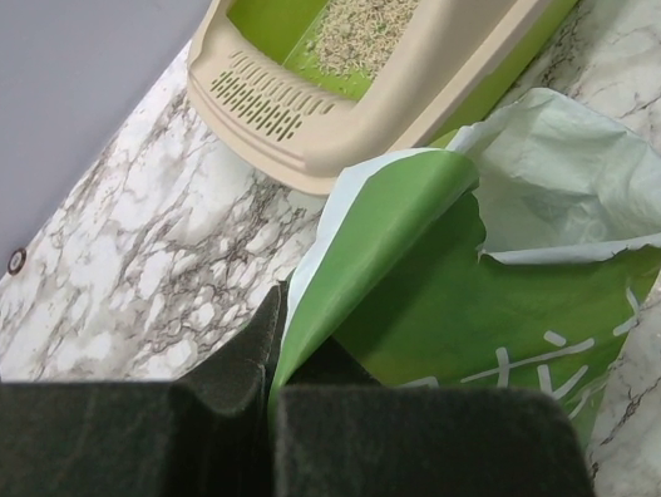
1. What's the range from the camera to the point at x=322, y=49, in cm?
About 48 centimeters
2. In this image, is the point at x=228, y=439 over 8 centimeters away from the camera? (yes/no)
No
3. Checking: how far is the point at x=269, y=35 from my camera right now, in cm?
About 49 centimeters
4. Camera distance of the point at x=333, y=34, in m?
About 0.48 meters
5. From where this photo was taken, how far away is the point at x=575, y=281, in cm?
About 15 centimeters
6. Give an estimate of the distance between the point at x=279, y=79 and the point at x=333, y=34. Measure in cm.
About 14 centimeters
